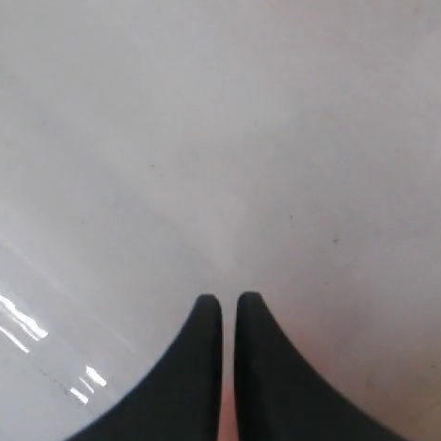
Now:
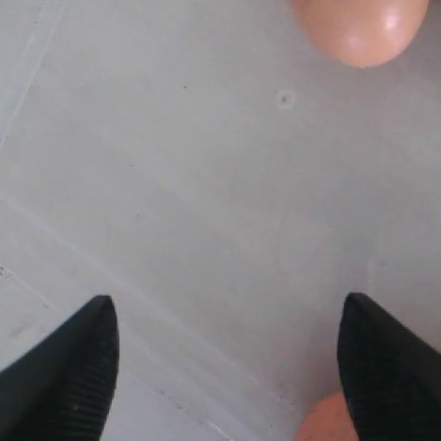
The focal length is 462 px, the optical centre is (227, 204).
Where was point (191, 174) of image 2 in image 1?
[83, 86]
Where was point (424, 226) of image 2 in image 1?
[405, 191]
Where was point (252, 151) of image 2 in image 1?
[169, 58]
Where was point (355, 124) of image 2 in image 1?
[322, 25]
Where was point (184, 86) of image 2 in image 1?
out of view
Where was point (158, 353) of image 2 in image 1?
[44, 323]
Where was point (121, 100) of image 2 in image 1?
out of view
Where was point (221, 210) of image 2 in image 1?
[124, 142]
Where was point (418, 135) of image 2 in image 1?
[415, 51]
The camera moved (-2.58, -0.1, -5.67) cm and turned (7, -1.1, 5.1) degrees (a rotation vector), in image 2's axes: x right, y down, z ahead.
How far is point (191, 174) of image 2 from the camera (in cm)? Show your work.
Same point in image 1: (83, 86)
Lens distortion: small
With the camera's turn undone = (83, 86) rotated by (-7, 1.1, -5.1) degrees = (88, 157)
Shift in x = 88 - 191 = -103 px
Pixels from centre = 88 - 227 = -139 px
Depth = (focal length * move right - pixels from centre * move ahead) / shift = (462 * (-2.58) - (-139) * (-5.67)) / (-103) = (-1191.96 - 788.13) / (-103) = -1980.09 / (-103) = 19.2 cm
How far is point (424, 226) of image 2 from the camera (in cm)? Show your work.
Same point in image 1: (405, 191)
Lens distortion: small
With the camera's turn undone = (405, 191) rotated by (-7, 1.1, -5.1) degrees = (416, 231)
Shift in x = 416 - 424 = -8 px, too small to triangulate
Depth: about 17.4 cm
